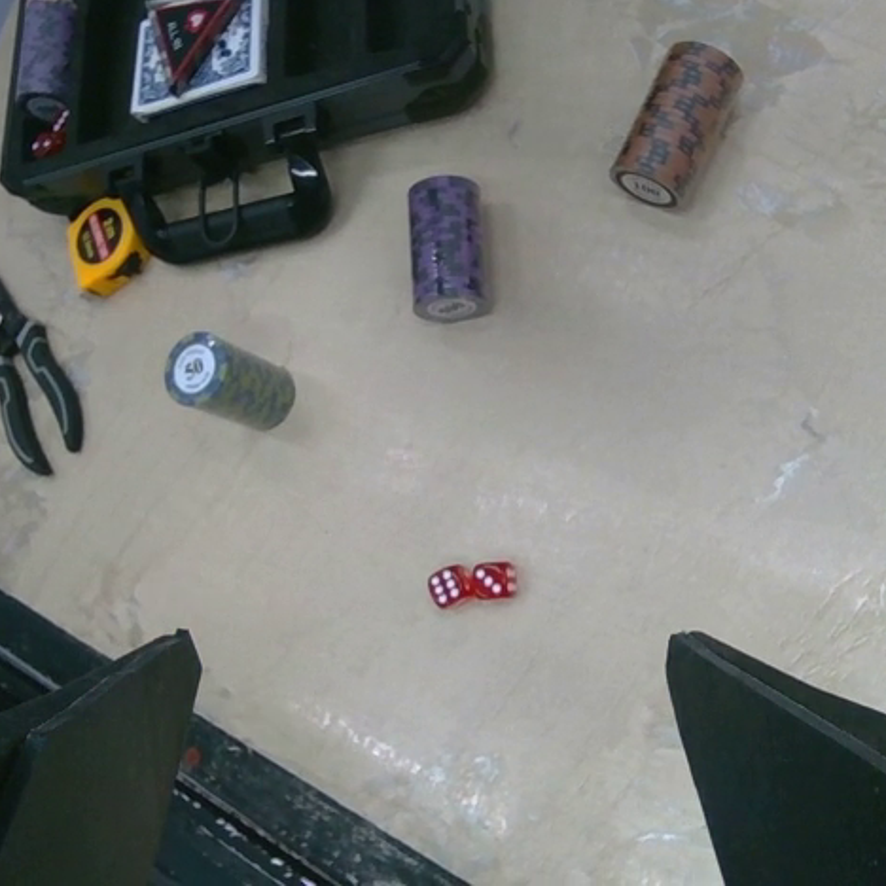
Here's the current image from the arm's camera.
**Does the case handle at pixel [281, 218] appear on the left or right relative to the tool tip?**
left

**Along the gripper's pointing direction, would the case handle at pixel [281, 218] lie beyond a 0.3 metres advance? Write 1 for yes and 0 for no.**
1

